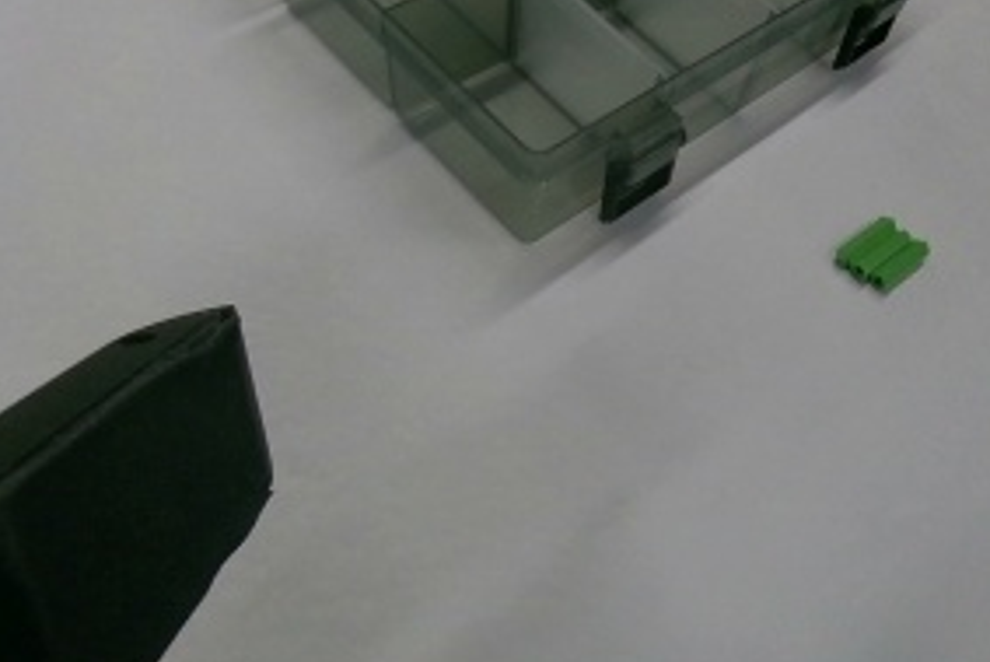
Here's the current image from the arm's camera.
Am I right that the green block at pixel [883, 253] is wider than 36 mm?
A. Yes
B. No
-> B
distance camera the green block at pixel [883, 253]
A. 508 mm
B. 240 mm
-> B
